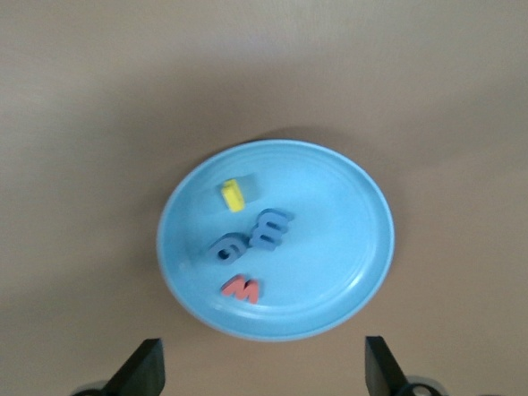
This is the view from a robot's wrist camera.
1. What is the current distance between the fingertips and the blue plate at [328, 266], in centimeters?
approx. 17.4cm
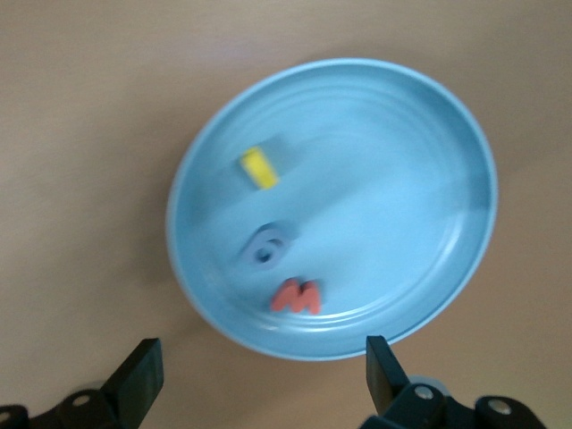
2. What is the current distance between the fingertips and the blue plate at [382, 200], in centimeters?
approx. 11.7cm
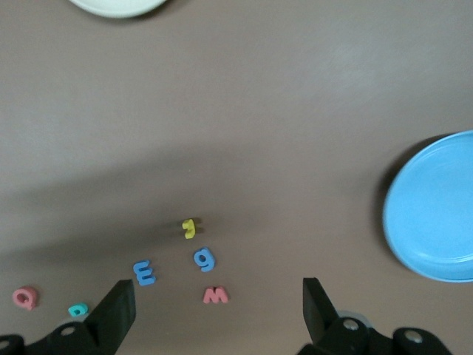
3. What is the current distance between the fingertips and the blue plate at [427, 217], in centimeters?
approx. 33.7cm
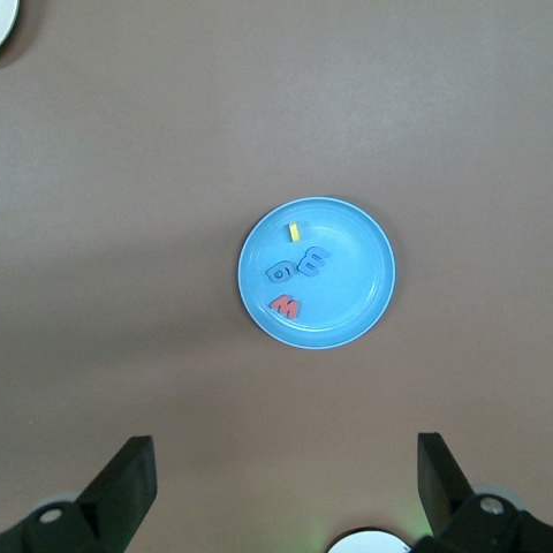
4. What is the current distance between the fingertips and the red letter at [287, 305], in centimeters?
approx. 42.5cm
